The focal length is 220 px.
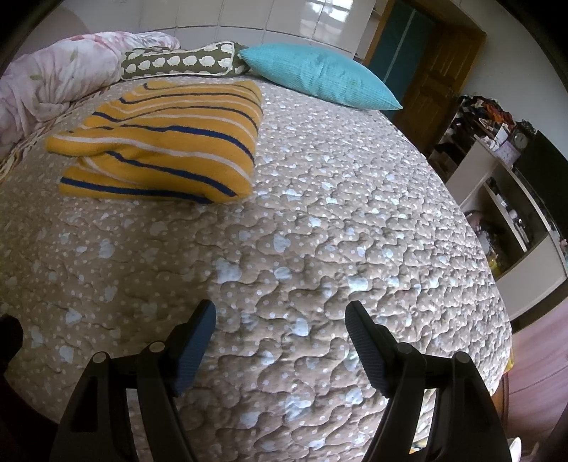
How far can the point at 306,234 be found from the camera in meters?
0.182

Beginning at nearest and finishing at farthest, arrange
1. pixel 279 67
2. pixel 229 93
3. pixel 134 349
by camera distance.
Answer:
pixel 134 349 → pixel 229 93 → pixel 279 67

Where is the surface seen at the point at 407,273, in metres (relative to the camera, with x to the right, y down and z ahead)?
(0.121, 0.027, 0.181)

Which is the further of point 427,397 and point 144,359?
point 427,397

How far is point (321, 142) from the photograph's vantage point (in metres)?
0.302

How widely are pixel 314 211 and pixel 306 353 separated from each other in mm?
124

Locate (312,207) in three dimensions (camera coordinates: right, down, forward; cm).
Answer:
(3.1, -3.5, 20.1)

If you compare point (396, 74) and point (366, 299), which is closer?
point (366, 299)

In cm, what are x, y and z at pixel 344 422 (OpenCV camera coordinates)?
(4.2, 11.6, 10.2)

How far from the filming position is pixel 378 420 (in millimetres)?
104

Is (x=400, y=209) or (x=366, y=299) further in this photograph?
(x=400, y=209)

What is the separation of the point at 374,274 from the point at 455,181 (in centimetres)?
183.2

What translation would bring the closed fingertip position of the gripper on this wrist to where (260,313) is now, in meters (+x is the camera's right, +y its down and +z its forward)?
(-0.014, 0.007, 0.005)

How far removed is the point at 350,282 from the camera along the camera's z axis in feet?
0.536

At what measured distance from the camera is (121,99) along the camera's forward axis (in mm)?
171

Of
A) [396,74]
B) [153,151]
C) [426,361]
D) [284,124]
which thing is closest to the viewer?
[426,361]

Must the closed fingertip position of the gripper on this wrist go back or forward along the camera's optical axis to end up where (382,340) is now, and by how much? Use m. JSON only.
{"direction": "back", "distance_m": 0.054}

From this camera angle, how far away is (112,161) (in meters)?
0.139

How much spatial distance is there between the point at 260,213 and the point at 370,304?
0.116m

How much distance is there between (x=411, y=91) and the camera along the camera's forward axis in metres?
2.125

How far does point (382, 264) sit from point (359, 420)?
0.431 ft

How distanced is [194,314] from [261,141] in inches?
9.14

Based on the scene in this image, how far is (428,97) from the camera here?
1824 millimetres

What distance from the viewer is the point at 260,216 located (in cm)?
18.0

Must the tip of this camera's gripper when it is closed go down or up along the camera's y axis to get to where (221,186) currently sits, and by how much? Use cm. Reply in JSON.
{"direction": "up", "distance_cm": 8.0}

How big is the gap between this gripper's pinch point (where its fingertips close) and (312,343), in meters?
0.034

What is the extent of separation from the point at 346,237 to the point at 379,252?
35 millimetres
